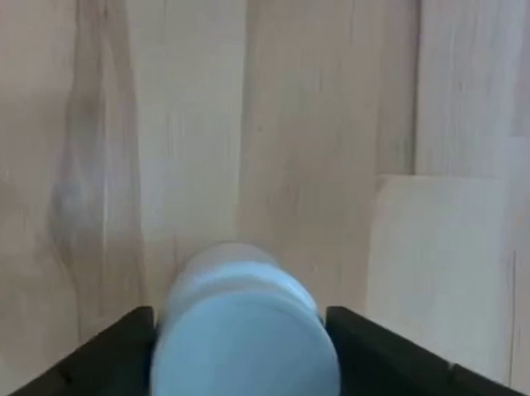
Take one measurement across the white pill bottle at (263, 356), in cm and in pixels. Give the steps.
True size ≈ 3.4 cm
Opposite edges: (152, 356), (337, 356)
Size in pixels = 337 - 152 = 185 px
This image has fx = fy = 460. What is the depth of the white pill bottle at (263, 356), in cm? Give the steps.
Distance from the camera = focal length · true size / size in pixels = 460 · 3.4 / 185 = 8.5 cm
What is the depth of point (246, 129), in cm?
14.8
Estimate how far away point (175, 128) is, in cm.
14.9
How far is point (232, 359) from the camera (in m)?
0.08
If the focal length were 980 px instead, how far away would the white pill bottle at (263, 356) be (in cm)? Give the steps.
Distance from the camera = focal length · true size / size in pixels = 980 · 3.4 / 185 = 18.0 cm
